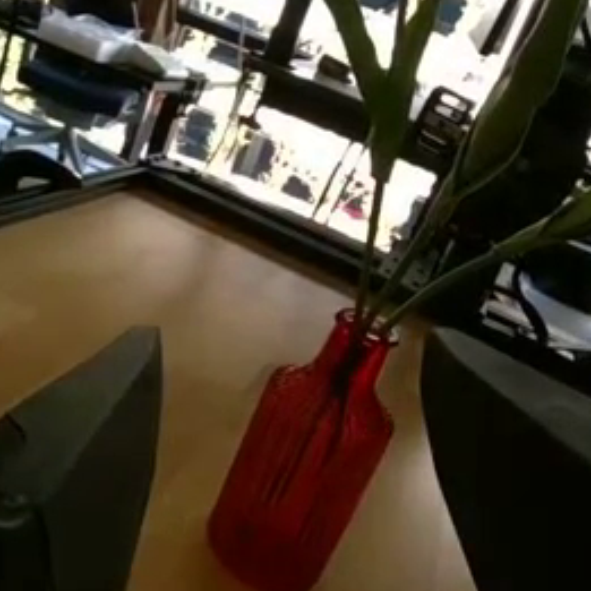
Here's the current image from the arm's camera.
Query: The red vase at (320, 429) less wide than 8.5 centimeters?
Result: yes
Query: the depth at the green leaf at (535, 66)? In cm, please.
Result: 24
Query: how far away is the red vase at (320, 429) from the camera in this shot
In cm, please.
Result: 32
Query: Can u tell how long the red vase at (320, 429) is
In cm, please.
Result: 13
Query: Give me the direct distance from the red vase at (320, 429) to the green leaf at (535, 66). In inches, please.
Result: 7
